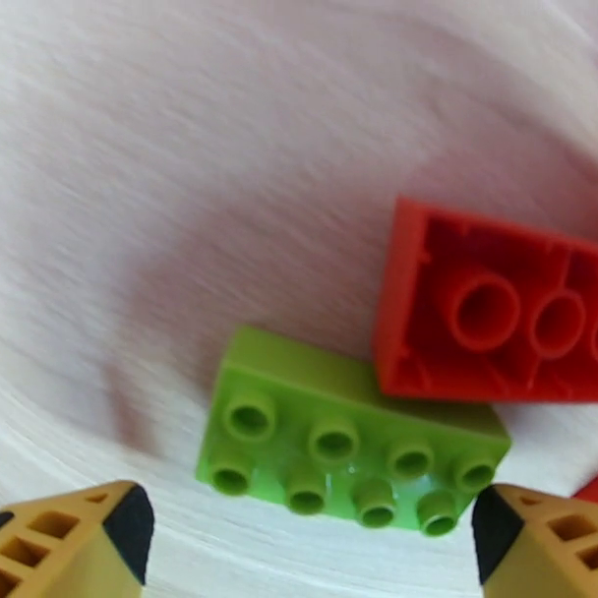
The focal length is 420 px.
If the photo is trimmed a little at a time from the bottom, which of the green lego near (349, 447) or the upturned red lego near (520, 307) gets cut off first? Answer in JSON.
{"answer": "the green lego"}
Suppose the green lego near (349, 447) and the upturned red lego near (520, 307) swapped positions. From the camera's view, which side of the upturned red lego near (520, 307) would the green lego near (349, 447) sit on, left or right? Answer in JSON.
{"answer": "right"}
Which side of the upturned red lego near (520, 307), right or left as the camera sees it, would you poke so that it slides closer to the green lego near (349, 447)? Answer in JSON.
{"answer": "right"}
